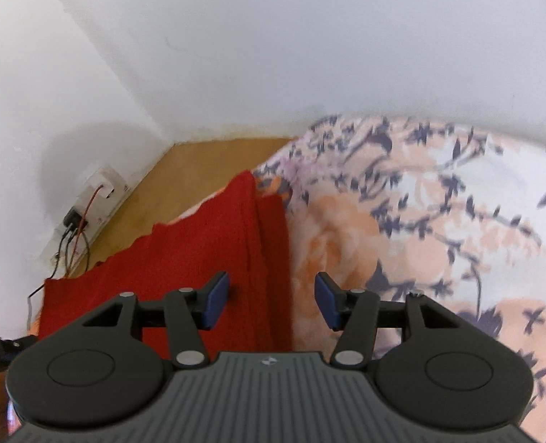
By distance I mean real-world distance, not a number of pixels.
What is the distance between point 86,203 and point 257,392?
1.871 feet

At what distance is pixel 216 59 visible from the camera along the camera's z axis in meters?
0.30

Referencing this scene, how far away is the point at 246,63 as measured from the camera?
0.28 meters

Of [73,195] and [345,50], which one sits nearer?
[345,50]

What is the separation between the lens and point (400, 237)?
0.576ft

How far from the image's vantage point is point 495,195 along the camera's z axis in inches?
5.78

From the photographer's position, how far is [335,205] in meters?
0.21

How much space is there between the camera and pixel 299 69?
0.25m

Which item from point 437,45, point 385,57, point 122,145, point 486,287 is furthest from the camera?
point 122,145

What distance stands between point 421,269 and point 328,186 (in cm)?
10.9

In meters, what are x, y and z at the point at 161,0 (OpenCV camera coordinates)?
(-0.142, -0.284, 0.241)

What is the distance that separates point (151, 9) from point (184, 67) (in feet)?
0.36

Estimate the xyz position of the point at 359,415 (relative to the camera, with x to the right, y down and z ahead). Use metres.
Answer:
(0.016, 0.036, 0.039)

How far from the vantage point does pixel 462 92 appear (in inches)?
6.58

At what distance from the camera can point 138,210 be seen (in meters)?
0.47

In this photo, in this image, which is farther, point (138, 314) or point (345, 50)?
point (345, 50)

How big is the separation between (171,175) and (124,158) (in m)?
0.15

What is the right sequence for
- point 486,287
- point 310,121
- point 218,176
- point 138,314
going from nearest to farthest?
1. point 138,314
2. point 486,287
3. point 310,121
4. point 218,176

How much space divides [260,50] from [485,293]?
30.3 cm

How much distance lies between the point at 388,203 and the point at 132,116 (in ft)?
1.86

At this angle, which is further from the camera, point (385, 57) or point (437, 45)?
point (385, 57)

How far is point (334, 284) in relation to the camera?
11.8 cm

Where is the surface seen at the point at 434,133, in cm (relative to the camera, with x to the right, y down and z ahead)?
(13.5, -7.3, 18.9)
